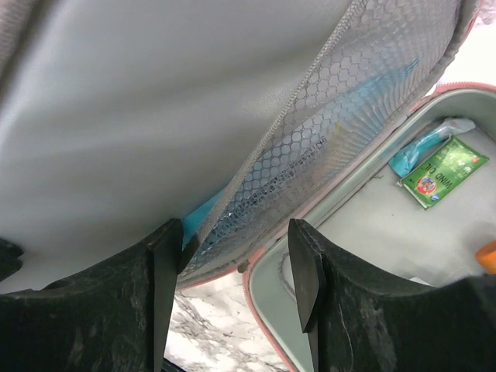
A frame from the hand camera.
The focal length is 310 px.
[request] please estimate depth for the packet @ 448,167
(in inches) Leave out the unit.
[reply] 9.9
[request] Determine the physical width of the packet @ 448,167. (in inches) Leave out the unit.
[reply] 1.2
